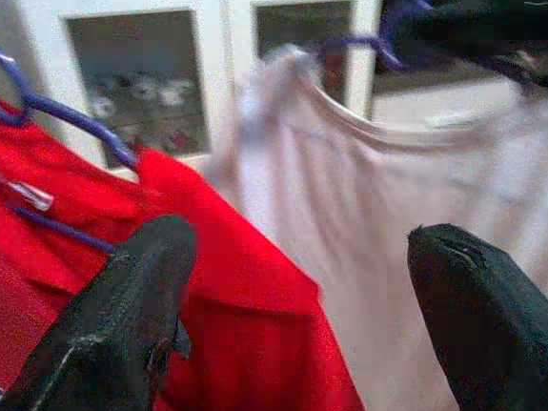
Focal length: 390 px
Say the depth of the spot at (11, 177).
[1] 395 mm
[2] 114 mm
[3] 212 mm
[3]
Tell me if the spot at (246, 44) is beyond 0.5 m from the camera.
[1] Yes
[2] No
[1]
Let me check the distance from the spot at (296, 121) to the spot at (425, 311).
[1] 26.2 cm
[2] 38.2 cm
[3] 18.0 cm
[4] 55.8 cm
[1]
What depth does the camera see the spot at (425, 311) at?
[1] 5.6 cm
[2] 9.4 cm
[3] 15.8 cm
[2]
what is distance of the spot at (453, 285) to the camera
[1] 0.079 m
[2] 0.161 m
[1]
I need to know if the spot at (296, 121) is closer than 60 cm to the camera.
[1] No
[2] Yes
[2]
